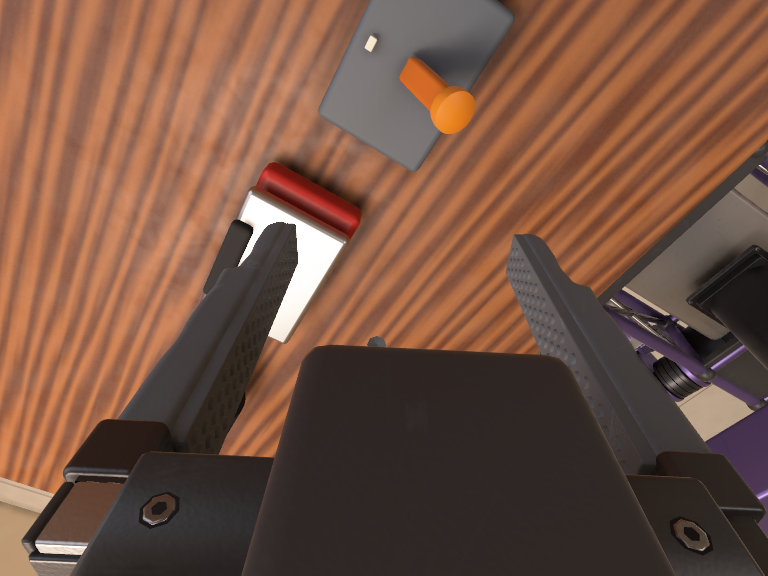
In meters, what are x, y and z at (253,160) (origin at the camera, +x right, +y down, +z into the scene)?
(-0.122, -0.120, 0.411)

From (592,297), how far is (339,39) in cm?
31.9

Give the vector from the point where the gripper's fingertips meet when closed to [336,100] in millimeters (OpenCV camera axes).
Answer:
(-46, -138, 189)

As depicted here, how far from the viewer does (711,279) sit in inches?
26.59

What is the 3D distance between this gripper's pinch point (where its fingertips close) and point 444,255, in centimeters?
29.5

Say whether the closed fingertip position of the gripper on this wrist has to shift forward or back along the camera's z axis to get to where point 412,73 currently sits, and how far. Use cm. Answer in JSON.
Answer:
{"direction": "forward", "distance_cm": 15.5}

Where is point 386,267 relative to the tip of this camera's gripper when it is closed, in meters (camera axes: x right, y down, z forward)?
(-0.005, -0.007, 0.301)

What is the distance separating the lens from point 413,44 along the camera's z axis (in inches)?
13.08

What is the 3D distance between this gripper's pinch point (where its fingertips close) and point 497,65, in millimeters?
266

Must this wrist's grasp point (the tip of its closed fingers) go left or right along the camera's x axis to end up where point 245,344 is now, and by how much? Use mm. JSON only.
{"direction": "left", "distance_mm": 41}

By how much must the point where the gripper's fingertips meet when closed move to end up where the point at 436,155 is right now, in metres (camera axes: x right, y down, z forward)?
(0.041, -0.106, 0.232)

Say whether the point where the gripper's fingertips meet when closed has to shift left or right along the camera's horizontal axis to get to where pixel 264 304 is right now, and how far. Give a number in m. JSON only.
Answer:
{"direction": "left", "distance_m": 0.042}

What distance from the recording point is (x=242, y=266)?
0.431 feet

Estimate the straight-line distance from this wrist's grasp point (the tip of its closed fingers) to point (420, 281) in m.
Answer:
0.310

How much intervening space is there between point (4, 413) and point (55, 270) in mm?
310

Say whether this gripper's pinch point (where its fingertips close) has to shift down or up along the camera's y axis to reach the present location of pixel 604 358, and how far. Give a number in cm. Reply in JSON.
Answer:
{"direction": "down", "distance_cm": 3.1}

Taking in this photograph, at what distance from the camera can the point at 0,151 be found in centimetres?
41.8

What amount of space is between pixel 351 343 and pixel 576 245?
10.75 inches

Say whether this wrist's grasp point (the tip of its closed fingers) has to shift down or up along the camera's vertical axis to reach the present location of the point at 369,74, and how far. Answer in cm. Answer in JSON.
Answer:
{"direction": "up", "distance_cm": 15.3}

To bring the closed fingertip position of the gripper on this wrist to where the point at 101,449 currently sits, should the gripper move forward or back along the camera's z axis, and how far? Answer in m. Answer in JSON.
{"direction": "back", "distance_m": 0.096}
